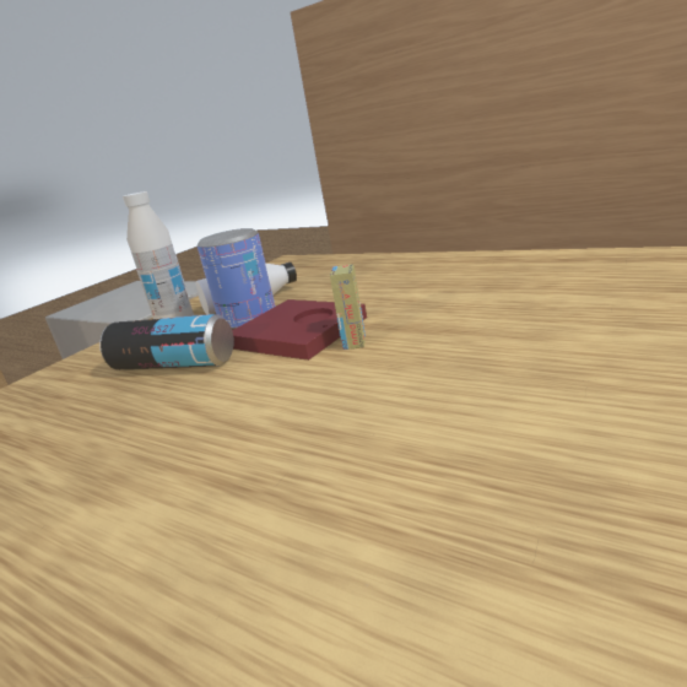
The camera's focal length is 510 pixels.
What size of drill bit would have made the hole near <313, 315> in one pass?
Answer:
2in
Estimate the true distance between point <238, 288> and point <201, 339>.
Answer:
5in
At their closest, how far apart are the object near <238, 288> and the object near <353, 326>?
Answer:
5in
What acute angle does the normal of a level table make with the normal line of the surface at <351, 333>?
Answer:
90°
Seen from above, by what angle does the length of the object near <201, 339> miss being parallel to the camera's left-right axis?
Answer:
14°
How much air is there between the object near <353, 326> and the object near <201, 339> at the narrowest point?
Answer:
5in
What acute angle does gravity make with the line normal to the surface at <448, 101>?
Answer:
90°
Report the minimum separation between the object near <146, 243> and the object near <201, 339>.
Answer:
4in
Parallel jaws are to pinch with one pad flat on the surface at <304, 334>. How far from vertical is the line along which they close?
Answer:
0°
